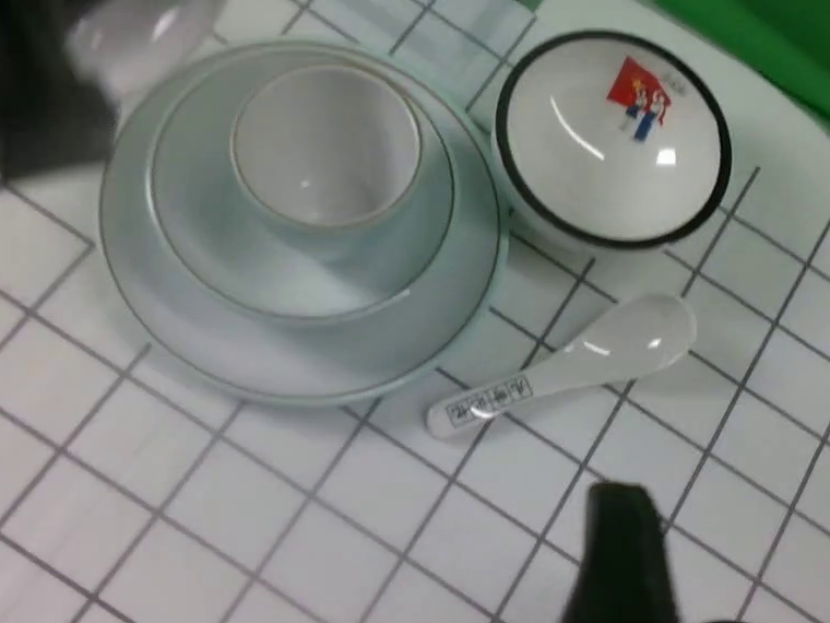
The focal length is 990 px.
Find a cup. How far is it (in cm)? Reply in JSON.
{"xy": [324, 140], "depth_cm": 39.2}
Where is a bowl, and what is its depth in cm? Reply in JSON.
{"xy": [611, 134], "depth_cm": 49.0}
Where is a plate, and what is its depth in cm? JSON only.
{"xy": [281, 364], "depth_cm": 42.9}
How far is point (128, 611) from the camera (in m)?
0.40
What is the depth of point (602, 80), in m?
0.49
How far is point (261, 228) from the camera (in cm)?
40.4
